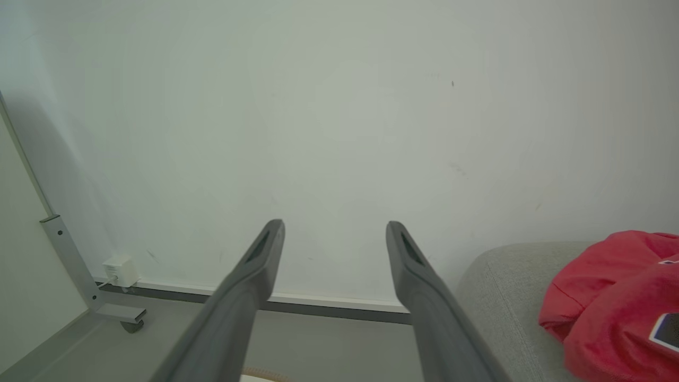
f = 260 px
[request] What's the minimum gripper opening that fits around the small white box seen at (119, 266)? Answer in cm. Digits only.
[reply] 9.5
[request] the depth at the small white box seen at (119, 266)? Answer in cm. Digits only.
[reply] 82.6
